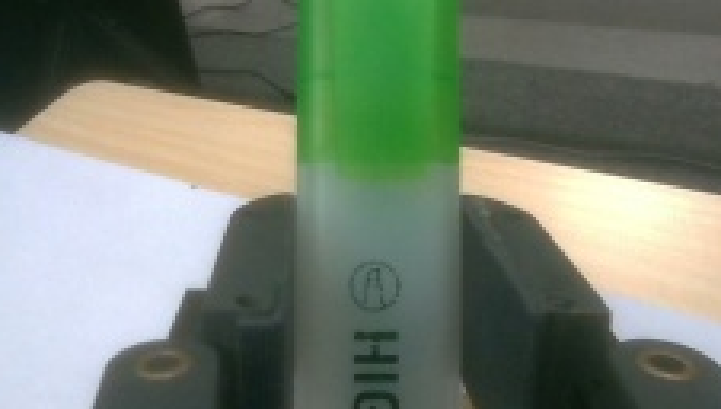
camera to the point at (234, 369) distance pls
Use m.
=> That's 0.066 metres.
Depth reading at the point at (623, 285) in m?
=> The depth is 0.326 metres.
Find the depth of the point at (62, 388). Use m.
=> Somewhere near 0.297 metres.
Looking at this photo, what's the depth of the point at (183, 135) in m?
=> Somewhere near 0.457 metres.
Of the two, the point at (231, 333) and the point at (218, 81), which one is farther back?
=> That's the point at (218, 81).
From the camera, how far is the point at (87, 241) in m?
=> Its depth is about 0.365 metres.
